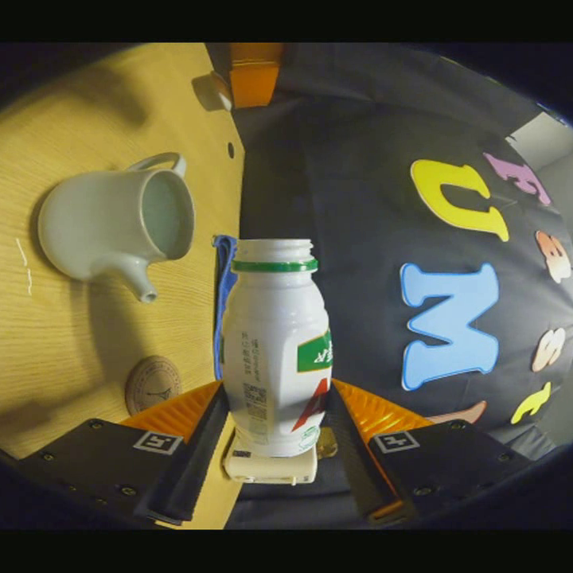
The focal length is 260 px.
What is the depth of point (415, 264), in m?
0.502
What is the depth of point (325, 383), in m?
0.124
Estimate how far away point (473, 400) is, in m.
0.451
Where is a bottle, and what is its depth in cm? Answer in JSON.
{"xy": [275, 329], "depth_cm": 10.5}
